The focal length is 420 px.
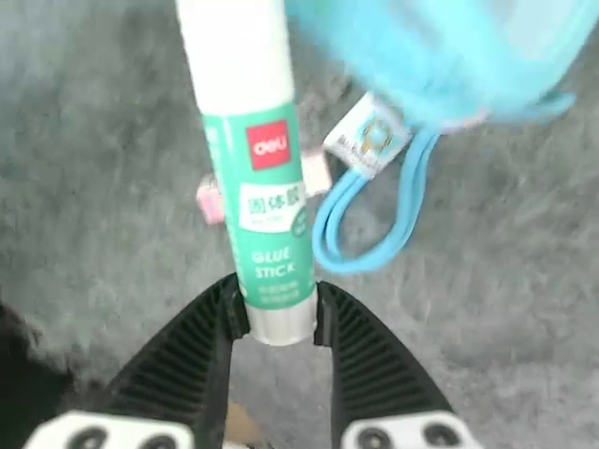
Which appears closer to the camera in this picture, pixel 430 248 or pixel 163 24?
pixel 163 24

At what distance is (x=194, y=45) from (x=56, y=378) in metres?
0.24

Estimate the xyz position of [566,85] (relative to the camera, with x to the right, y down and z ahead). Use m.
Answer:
(0.112, -0.060, 0.183)

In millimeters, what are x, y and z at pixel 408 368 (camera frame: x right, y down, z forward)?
(22, 31, 93)

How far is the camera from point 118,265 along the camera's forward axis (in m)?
0.22

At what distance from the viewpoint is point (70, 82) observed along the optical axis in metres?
0.18

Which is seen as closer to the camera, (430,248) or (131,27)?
(131,27)

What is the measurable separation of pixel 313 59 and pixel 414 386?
139mm

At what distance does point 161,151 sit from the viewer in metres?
0.20

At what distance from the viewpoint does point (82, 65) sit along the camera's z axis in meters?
0.18

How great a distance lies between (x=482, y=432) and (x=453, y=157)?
0.19 meters

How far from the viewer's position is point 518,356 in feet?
0.81

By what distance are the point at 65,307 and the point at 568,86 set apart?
27.4cm

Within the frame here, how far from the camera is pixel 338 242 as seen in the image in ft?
0.70

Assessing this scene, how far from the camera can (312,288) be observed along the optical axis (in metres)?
0.12

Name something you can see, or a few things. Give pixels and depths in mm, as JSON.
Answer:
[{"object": "glue stick", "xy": [251, 177], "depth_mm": 91}]

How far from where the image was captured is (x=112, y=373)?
255 millimetres

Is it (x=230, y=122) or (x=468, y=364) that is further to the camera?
(x=468, y=364)
